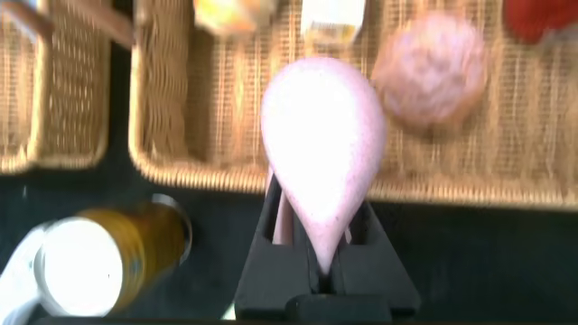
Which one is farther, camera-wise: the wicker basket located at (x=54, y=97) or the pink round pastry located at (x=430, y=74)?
The wicker basket

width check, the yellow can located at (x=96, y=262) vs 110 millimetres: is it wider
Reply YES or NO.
NO

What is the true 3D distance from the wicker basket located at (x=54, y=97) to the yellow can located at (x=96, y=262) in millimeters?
123 millimetres

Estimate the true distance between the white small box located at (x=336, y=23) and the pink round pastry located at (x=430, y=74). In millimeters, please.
71 millimetres

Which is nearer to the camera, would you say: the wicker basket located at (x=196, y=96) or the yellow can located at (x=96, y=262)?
The yellow can

